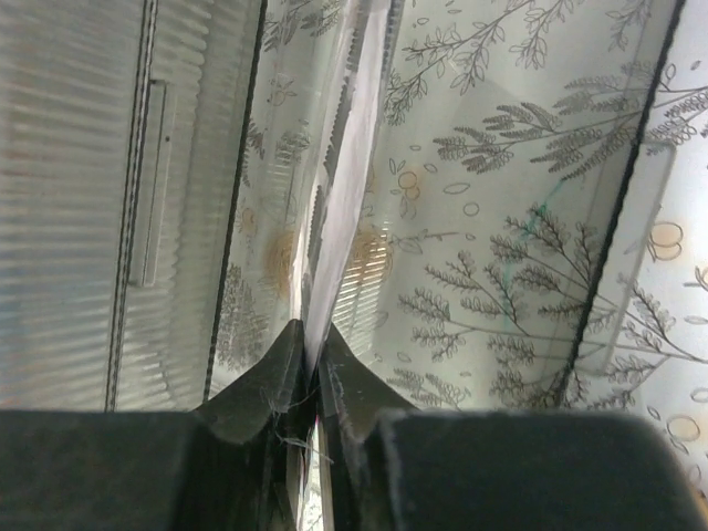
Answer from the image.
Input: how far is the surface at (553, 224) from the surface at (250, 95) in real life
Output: I get 13.1 centimeters.
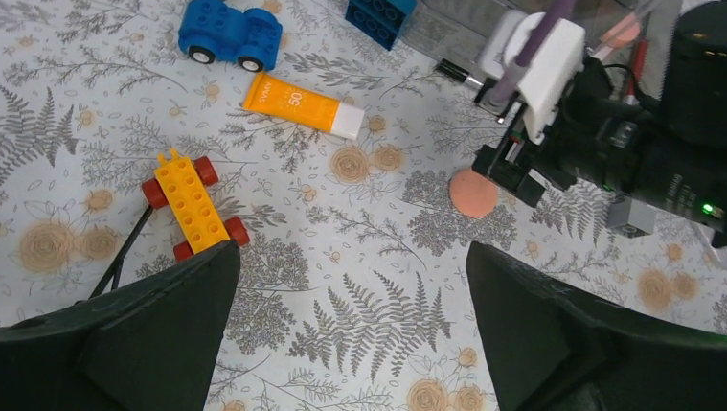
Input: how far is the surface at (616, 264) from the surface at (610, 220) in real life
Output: I get 4.9 centimeters.
